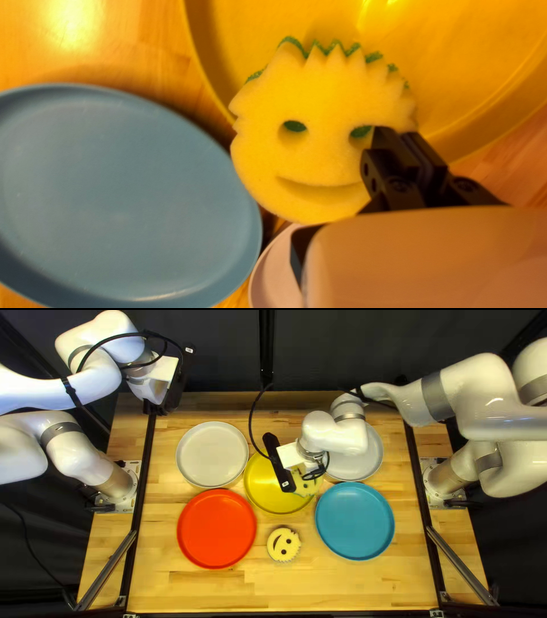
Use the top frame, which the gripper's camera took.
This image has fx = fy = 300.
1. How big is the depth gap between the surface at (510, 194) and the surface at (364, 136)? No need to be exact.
About 5 inches further away.
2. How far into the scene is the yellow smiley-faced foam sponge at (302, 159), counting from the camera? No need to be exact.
I'd say 6 inches.
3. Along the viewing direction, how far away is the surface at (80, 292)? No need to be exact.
12 inches from the camera.
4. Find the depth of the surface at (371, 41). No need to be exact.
Around 8 inches.
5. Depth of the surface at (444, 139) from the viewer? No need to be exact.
I'd estimate 9 inches.
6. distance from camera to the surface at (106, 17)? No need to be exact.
Roughly 7 inches.
